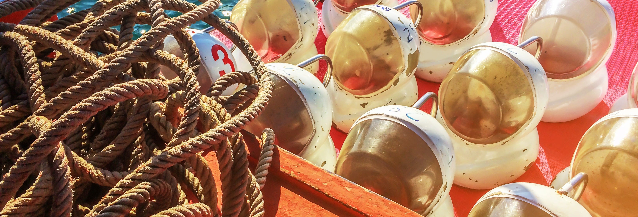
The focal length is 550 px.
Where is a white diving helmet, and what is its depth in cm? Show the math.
Location: (493, 112)
Edges: (484, 188), (502, 43)
Apparent span = √((502 − 484)² + (188 − 43)²) = 146 px
True span ≈ 44.0 cm
Distance = focal length × true span ÷ apparent span = 550 × 44.0 ÷ 146 = 165.8 cm
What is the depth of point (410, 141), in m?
1.346
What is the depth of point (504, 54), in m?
1.604
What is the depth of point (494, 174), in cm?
174.2
